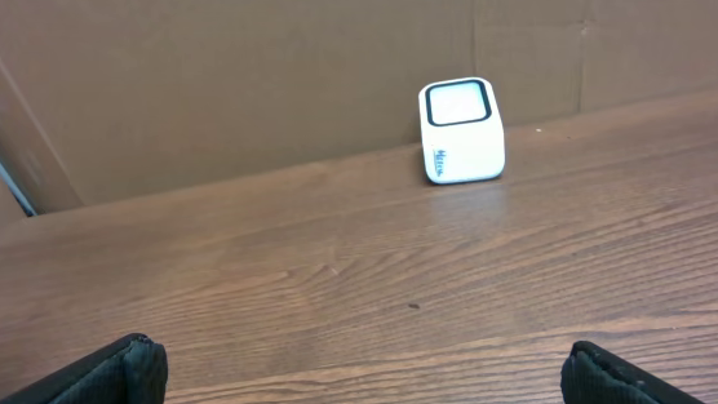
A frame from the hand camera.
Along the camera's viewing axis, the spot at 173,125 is 25.4 in out.
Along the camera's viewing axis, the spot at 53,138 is 26.2 in out.
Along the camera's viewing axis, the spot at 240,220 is 20.7 in out.
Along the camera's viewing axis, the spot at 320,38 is 22.5 in out.
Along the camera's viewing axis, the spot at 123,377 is 3.3 in out.
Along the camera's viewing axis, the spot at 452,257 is 15.2 in out.
